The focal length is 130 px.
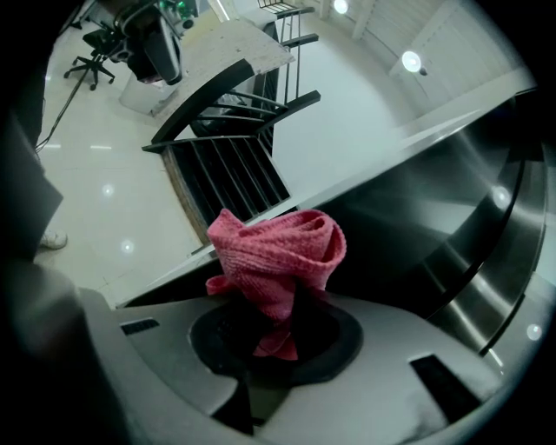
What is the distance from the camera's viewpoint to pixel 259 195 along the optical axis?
5.687 feet

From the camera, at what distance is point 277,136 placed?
2.795 metres

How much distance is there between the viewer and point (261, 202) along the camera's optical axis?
175.2 centimetres

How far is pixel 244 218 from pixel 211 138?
44.15 inches

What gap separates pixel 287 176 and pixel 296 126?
1.189 metres

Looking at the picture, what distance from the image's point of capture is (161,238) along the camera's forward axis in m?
0.927

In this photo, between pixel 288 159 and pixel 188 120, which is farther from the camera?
pixel 288 159

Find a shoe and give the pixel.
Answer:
(52, 238)

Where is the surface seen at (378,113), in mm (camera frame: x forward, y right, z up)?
(2150, 2360, 2532)

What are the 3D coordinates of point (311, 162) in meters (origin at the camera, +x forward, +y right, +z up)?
(2.732, 0.718, 1.281)

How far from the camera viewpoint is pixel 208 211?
50.81 inches

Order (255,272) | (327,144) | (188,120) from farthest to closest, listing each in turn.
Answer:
(327,144) → (188,120) → (255,272)

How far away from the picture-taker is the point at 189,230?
1189mm

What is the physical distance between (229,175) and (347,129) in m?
2.759

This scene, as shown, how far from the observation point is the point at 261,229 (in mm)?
82

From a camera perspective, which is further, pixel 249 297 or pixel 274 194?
pixel 274 194

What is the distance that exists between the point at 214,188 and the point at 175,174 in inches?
16.77

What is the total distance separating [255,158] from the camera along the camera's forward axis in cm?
184.4
